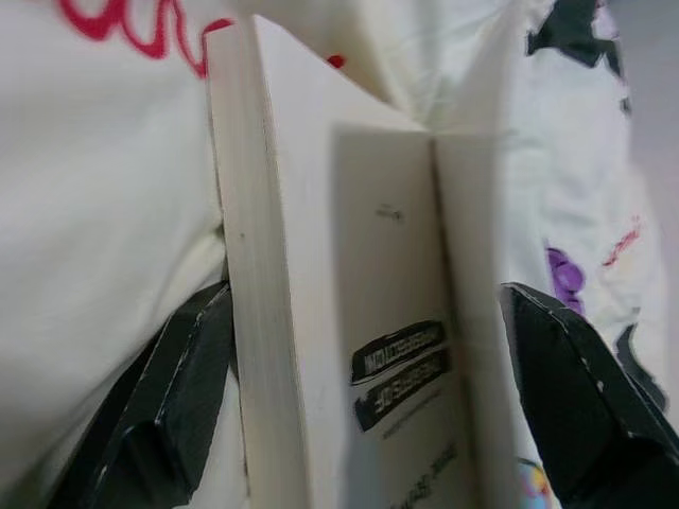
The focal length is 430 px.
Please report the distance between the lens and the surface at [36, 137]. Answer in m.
about 0.068 meters

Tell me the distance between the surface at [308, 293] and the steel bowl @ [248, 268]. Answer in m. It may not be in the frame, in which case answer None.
None

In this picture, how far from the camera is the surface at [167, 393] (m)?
about 0.069 meters

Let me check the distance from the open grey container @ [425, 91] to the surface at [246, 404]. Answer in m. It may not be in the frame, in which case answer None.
None

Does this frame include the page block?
yep

